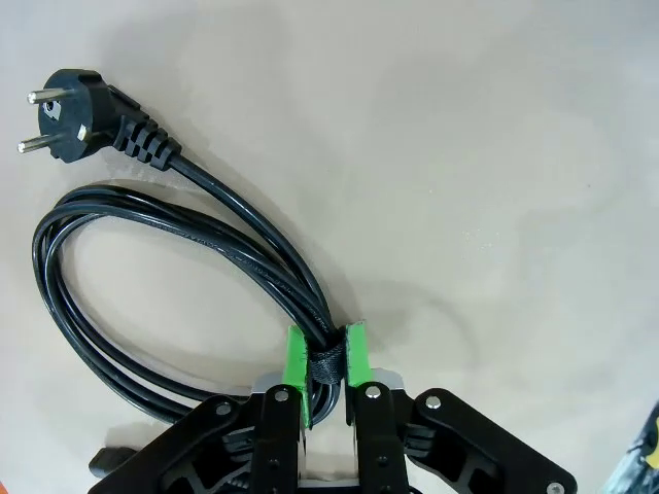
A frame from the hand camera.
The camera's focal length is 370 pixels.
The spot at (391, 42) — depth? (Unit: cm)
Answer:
12.6
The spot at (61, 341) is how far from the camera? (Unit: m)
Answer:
0.173
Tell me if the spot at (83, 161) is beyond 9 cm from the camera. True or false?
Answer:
true
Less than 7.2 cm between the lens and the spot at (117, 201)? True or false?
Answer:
false
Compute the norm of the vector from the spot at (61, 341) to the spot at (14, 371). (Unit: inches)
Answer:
2.9
